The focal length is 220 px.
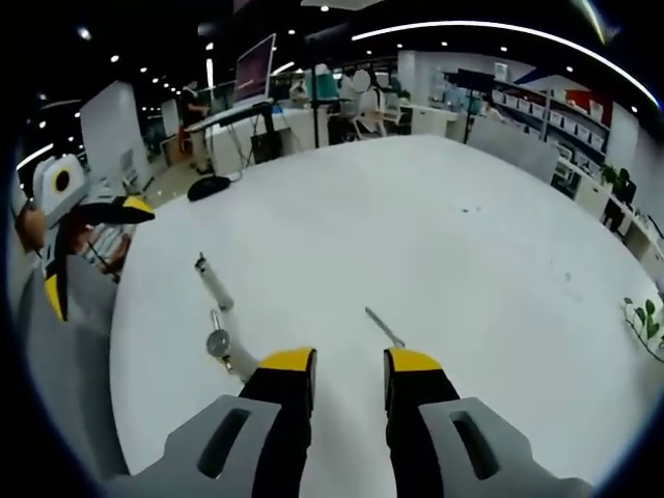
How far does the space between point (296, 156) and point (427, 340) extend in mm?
582

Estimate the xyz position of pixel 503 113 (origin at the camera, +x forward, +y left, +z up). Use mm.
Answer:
(3051, -3465, 3016)

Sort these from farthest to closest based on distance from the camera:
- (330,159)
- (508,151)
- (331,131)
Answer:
1. (331,131)
2. (508,151)
3. (330,159)

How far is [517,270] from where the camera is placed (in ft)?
0.751

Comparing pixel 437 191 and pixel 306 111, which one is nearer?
pixel 437 191

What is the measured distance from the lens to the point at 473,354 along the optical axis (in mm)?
157

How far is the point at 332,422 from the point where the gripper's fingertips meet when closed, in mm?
63

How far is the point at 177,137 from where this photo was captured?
311.6 cm

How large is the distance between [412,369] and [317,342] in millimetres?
112

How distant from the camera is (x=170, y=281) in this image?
0.229m

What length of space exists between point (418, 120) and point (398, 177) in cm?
322.7

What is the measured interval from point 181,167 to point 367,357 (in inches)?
203.15

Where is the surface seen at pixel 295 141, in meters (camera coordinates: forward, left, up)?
(1.860, 0.455, 1.057)

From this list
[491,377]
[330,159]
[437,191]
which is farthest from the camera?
[330,159]

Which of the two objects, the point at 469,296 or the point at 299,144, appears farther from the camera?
the point at 299,144

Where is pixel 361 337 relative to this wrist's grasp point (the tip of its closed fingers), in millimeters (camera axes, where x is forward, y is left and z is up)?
(55, -12, -11)

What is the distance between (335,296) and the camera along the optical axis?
0.707 feet

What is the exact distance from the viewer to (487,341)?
0.164m

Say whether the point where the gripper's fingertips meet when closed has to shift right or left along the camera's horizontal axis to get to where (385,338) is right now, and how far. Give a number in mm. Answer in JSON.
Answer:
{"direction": "right", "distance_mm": 33}

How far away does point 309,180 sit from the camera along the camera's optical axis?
435mm

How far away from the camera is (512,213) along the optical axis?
1.120 ft

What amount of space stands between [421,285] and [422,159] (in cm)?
46.4

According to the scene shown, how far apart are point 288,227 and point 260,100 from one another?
0.511 meters

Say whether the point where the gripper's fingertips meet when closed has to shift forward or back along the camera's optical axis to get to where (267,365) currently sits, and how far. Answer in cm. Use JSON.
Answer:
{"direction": "back", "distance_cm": 4.0}

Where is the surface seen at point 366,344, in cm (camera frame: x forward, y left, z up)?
(17.5, -2.0, -7.8)

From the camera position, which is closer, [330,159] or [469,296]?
[469,296]

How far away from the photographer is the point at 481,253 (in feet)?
0.839
